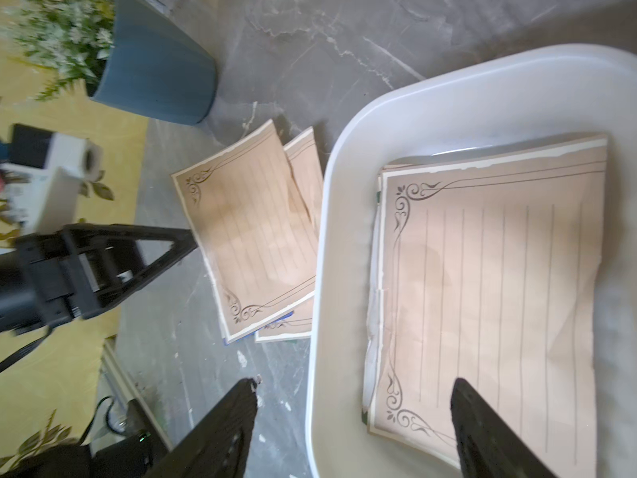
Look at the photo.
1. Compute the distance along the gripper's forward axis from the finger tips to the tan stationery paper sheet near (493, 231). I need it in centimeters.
Around 9 cm forward.
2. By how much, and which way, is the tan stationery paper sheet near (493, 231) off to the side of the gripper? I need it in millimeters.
Maybe 90 mm to the right.
